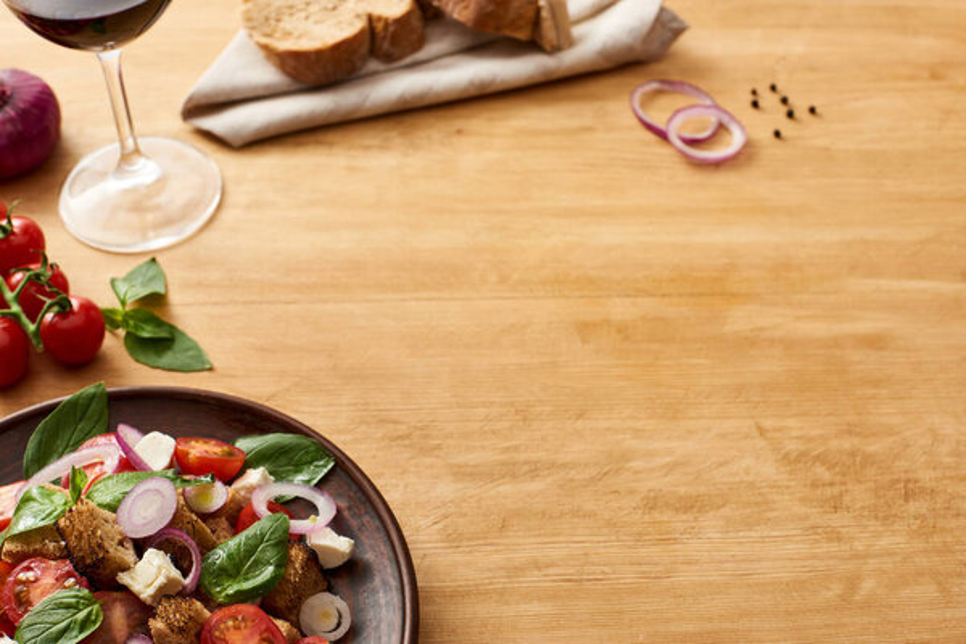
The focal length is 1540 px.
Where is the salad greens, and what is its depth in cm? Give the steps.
Pixel: (129, 480)
Edges: (87, 493), (211, 475)
Size in pixels = √((211 - 87)² + (493 - 475)²) = 125 px
Physical size ≈ 4.9 cm
Distance from the camera = focal length · physical size / size in pixels = 1540 · 4.9 / 125 = 60.4 cm
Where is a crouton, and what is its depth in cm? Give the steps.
Pixel: (95, 543)
Edges: (71, 507), (116, 586)
Size in pixels = √((116 - 71)² + (586 - 507)²) = 91 px
Physical size ≈ 3.4 cm
Distance from the camera = focal length · physical size / size in pixels = 1540 · 3.4 / 91 = 57.5 cm
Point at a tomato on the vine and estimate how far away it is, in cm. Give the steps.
Pixel: (73, 332)
Edges: (50, 356), (97, 308)
Size in pixels = √((97 - 50)² + (356 - 308)²) = 67 px
Physical size ≈ 3.2 cm
Distance from the camera = focal length · physical size / size in pixels = 1540 · 3.2 / 67 = 73.6 cm
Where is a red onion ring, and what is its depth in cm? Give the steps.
Pixel: (70, 462)
Edges: (16, 493), (116, 449)
Size in pixels = √((116 - 16)² + (493 - 449)²) = 109 px
Physical size ≈ 4.5 cm
Distance from the camera = focal length · physical size / size in pixels = 1540 · 4.5 / 109 = 63.6 cm
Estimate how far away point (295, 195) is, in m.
0.837
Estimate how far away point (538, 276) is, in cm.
80.1
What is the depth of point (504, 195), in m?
0.845
